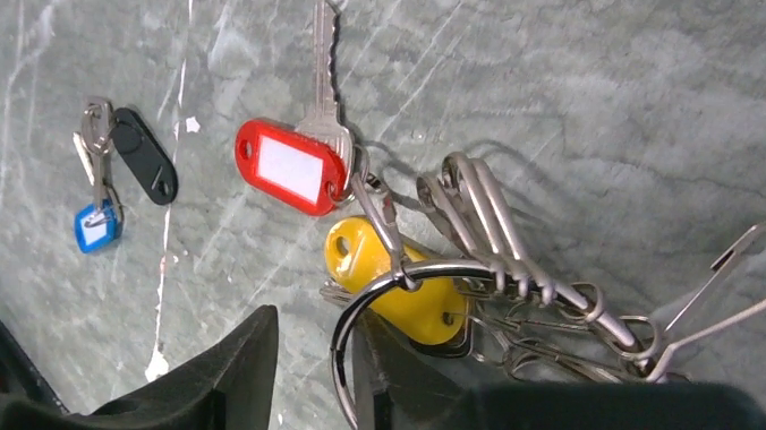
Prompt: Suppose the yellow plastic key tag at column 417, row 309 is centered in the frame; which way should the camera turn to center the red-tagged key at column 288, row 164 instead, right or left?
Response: left

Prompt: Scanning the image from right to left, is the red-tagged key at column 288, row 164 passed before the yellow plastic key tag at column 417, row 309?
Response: no

